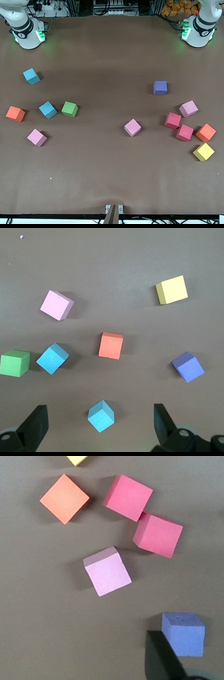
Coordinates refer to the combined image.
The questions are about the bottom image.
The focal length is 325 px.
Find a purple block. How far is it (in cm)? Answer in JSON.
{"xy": [184, 633], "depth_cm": 57.8}
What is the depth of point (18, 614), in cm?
63.5
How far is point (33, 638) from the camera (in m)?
0.641
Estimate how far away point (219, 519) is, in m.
0.611
